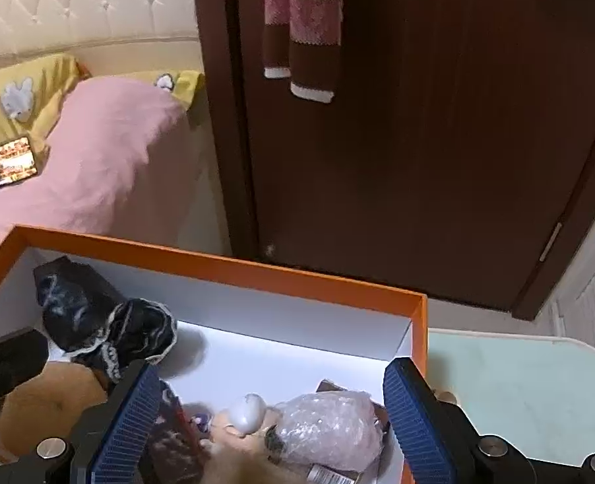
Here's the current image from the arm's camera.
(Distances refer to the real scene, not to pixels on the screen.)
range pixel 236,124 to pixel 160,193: 8 inches
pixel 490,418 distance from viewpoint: 8 inches
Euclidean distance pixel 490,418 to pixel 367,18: 22 inches
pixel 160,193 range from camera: 25 inches
